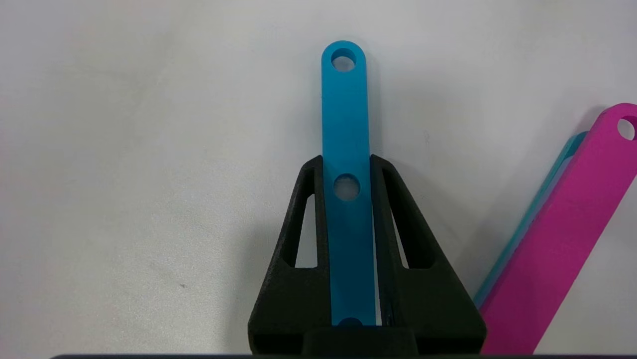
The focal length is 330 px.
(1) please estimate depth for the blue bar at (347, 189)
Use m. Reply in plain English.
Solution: I'd estimate 0.119m.
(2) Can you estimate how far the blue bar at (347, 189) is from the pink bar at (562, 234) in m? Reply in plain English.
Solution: Best guess: 0.073m.
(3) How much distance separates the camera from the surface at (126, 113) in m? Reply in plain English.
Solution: Approximately 0.127m.
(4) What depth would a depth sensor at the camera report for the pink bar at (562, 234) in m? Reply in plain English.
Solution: The depth is 0.106m.
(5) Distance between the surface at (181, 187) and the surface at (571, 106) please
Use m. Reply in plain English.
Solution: That's roughly 0.156m.
